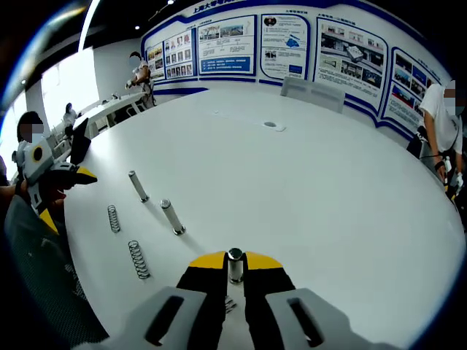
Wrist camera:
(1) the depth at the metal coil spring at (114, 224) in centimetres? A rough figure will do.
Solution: 18 cm
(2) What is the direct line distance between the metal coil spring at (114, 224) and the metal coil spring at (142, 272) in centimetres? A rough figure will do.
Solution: 10 cm
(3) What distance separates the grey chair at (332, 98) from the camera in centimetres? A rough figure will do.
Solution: 72 cm
